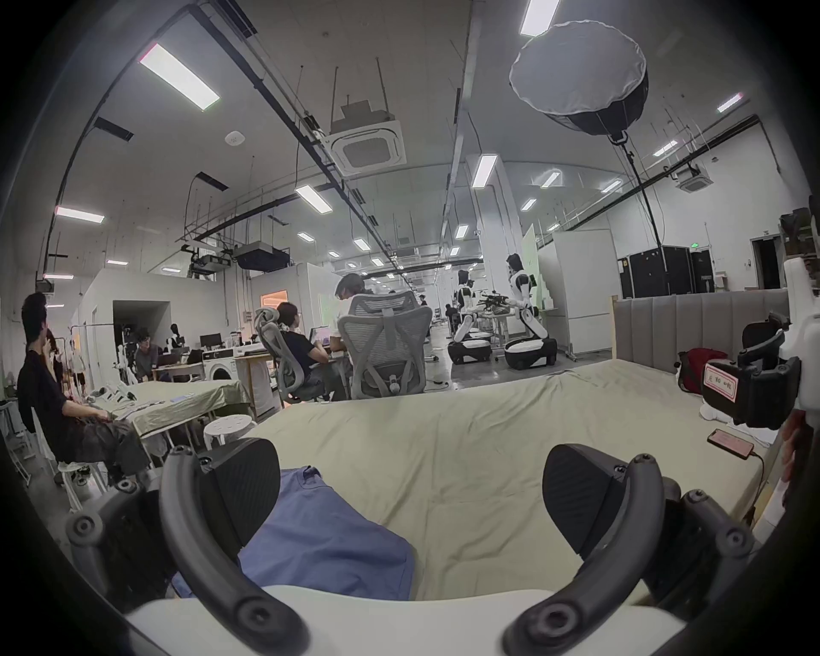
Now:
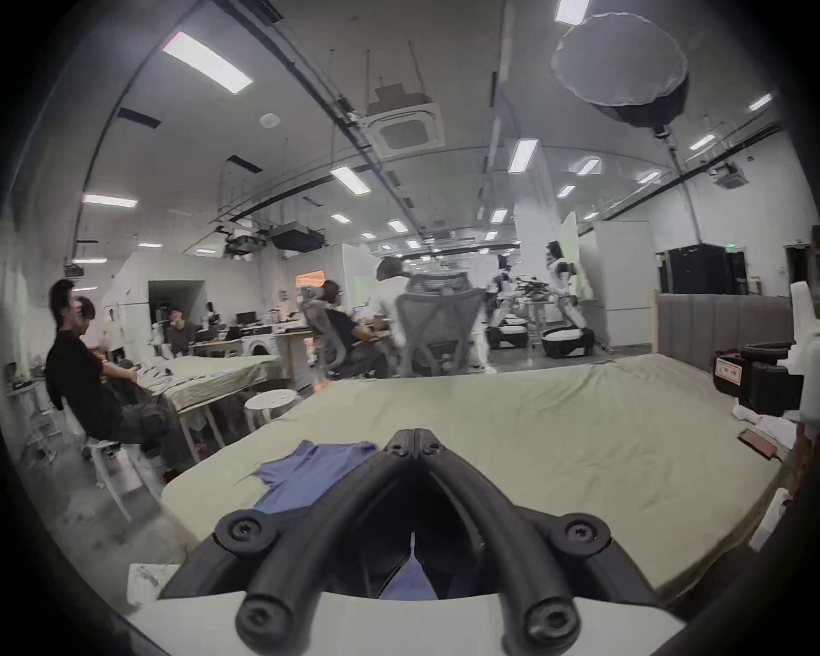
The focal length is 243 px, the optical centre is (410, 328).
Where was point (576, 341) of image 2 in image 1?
[539, 351]
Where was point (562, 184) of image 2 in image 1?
[525, 198]
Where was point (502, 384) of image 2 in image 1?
[454, 402]
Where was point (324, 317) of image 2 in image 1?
[280, 340]
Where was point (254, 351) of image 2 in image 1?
[215, 375]
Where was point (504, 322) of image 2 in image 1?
[467, 336]
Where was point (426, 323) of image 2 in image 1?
[370, 344]
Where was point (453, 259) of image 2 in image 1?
[418, 276]
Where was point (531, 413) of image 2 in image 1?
[479, 431]
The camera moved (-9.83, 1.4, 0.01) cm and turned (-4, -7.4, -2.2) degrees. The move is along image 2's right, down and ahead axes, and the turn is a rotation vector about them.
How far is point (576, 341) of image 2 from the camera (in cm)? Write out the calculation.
Same point in image 1: (539, 351)
Lens distortion: too large to triangulate
Depth ≈ 257.4 cm
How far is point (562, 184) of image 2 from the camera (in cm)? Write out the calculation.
Same point in image 1: (525, 198)
Lens distortion: too large to triangulate
Depth ≈ 534.5 cm
